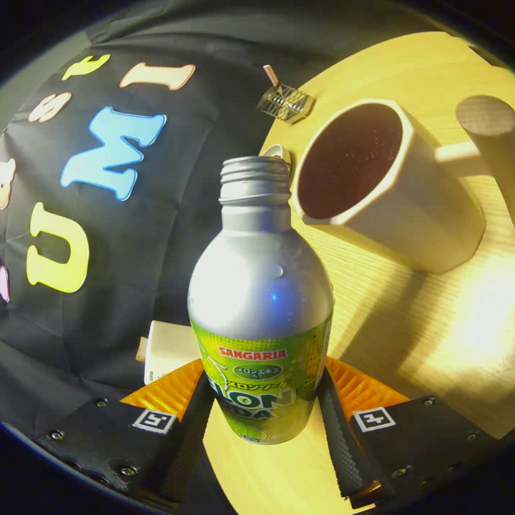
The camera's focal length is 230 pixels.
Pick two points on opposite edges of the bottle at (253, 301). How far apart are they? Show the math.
Physical size ≈ 5.9 cm
Opposite edges: (190, 322), (328, 278)
Size in pixels = √((328 − 190)² + (322 − 278)²) = 145 px
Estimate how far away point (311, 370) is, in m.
0.097
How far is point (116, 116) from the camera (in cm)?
48.5
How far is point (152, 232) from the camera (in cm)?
63.9
